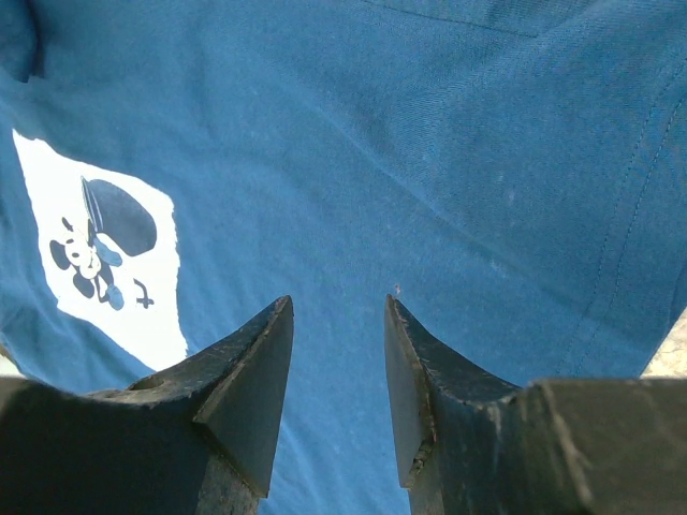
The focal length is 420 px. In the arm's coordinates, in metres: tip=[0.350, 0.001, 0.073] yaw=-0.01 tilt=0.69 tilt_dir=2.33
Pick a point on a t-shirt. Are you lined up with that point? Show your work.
T-shirt: pixel (213, 158)
Where the gripper would land if it went straight down: (404, 252)
Error right in the image ≈ -0.117 m
Error up in the image ≈ 0.034 m
Image right, in the arm's axes = (cos(yaw), sin(yaw)) = (cos(-0.01), sin(-0.01)) = (1.000, -0.010)
Image up, in the arm's axes = (-sin(yaw), cos(yaw)) = (0.010, 1.000)
Move = error right × image right + error up × image up = -0.117 × (1.000, -0.010) + 0.034 × (0.010, 1.000) = (-0.117, 0.035) m
New position = tip + move = (0.350, 0.001) + (-0.117, 0.035) = (0.233, 0.036) m
Length of the move = √((-0.117)² + 0.035²) = 0.122 m
Lined up (within 0.02 m)? 0.122 ≥ 0.02, so no
